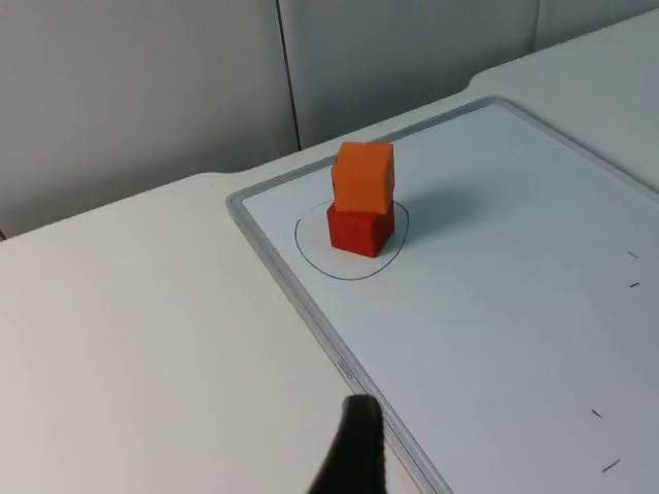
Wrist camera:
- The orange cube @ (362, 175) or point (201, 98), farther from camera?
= point (201, 98)
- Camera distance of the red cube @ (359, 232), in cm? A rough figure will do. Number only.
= 61
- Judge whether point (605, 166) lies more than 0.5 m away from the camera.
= Yes
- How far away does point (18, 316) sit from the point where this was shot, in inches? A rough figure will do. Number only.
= 25
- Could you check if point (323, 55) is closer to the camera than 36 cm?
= No
